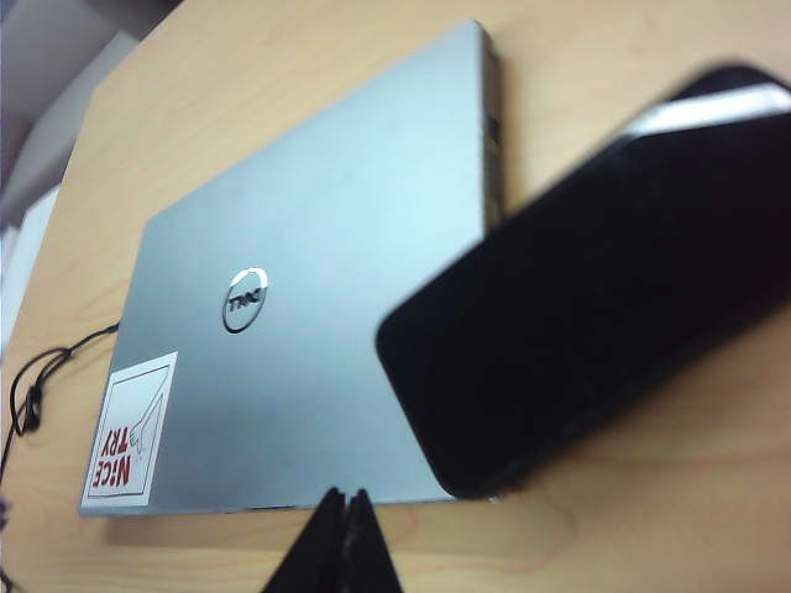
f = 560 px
Prompt: So if I just push forward from here, do I pass within 4 cm of the phone at 655,252? Write 1 for yes and 0 for no.
Response: 0

Prompt: Tell me whether the red-and-white sticker at 139,389 sits left of the fingers. Write 1 for yes and 0 for no.
Response: 1

Prompt: Still short of the phone at 655,252 after the jaws advance 4.5 cm straight ahead? Write 1 for yes and 0 for no.
Response: 1

Prompt: How far ahead of the fingertips is the silver laptop at 251,400, measured along the gripper's pointing direction? Tell me briefly.
Response: About 15.3 cm, forward only.

Prompt: In this wrist-cam shot, is the silver laptop at 251,400 right of the fingers? Write 1 for yes and 0 for no.
Response: 0

